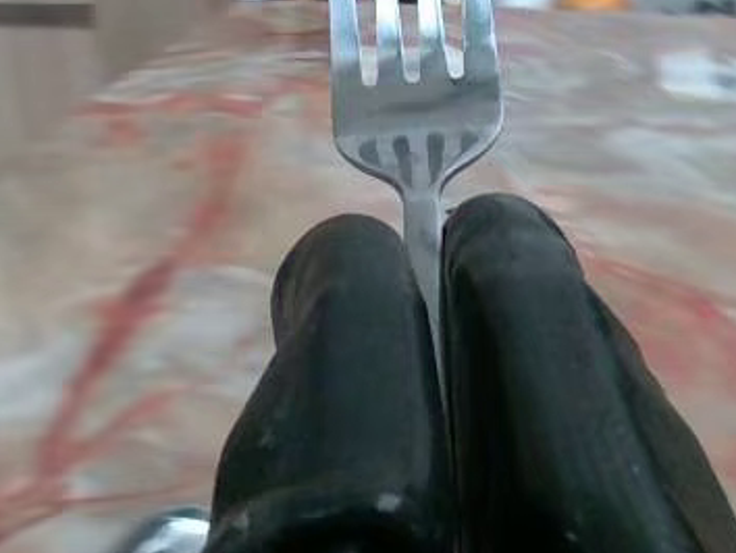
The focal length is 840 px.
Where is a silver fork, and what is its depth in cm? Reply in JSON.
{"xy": [408, 132], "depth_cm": 11.3}
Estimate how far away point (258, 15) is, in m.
0.75
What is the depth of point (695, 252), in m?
0.36
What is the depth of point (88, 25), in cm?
84.4
